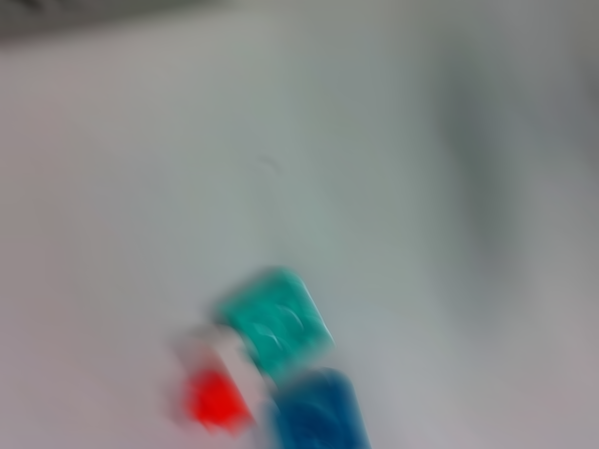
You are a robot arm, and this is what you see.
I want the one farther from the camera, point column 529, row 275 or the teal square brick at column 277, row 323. I'd go with point column 529, row 275.
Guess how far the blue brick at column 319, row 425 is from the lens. About 217 millimetres.
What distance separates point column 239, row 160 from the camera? Looks like 224 millimetres.
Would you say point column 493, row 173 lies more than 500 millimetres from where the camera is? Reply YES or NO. NO
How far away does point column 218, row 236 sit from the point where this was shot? Estimated at 215 millimetres.
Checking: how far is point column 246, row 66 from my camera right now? Estimated at 231 millimetres.
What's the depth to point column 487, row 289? Estimated at 281 millimetres.
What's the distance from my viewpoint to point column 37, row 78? The depth is 192 millimetres.
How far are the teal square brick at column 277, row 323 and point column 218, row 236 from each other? Looks like 40 millimetres.
